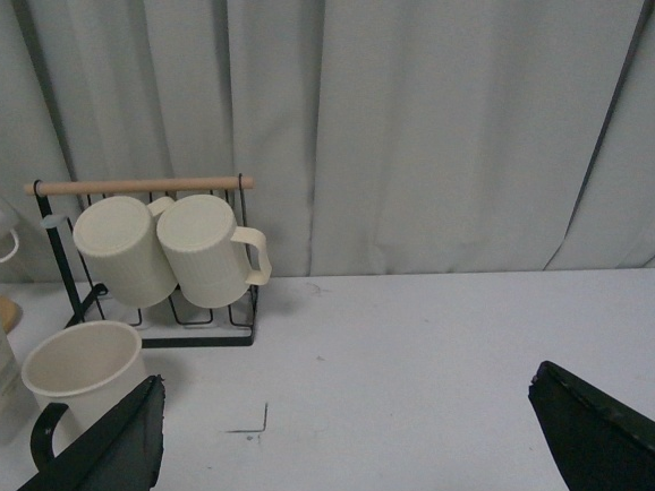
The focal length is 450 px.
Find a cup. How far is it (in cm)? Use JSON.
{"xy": [203, 240], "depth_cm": 41.3}
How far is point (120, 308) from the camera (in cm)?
56.0
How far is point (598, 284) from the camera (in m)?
0.60
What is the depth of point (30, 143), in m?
0.51
